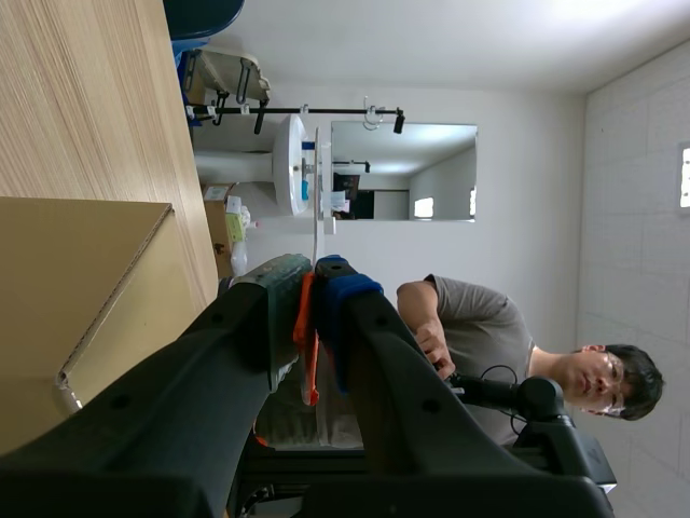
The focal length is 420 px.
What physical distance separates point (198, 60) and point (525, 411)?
1.866 meters

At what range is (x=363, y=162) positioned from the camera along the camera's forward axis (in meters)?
2.651

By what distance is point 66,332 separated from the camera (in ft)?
0.413

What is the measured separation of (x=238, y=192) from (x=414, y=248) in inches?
42.49

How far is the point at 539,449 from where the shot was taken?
2.876 feet

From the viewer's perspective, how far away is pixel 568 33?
5.890 ft

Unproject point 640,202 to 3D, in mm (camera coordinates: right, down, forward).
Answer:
(1453, -272, 2090)

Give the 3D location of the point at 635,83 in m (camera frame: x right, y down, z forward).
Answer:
(1.441, -0.877, 2.108)

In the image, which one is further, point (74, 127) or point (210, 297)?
point (210, 297)

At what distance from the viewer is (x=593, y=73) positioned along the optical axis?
7.214 feet

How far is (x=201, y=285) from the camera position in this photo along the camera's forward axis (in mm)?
577

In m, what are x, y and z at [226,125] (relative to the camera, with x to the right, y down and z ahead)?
(-0.678, -0.712, 2.287)

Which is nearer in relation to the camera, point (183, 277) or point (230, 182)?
point (183, 277)

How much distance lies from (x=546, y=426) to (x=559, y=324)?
6.442 ft

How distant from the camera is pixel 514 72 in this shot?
221.3 cm

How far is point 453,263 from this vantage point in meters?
2.593

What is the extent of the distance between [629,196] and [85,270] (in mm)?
2563

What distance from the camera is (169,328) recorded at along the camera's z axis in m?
0.185

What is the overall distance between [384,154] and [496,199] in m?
0.733

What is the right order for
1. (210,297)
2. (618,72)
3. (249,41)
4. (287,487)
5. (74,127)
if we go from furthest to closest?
(618,72), (249,41), (287,487), (210,297), (74,127)

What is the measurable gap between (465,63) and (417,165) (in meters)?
0.712

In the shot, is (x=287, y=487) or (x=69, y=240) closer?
(x=69, y=240)

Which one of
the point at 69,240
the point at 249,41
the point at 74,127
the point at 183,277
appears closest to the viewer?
the point at 69,240
